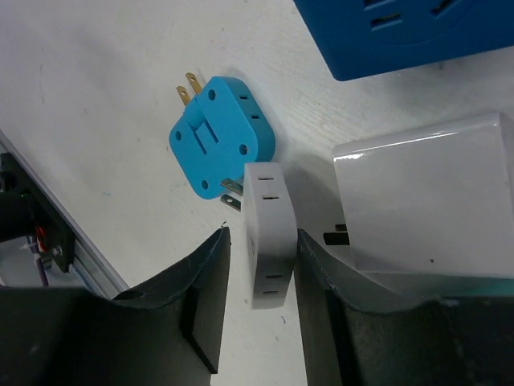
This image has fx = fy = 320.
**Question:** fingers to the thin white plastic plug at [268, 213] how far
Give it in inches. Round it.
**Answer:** Approximately 1 inch.

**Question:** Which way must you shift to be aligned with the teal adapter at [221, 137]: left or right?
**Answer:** Left.

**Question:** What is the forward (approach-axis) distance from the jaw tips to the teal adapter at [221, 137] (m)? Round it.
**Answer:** Roughly 0.06 metres ahead of the tips.

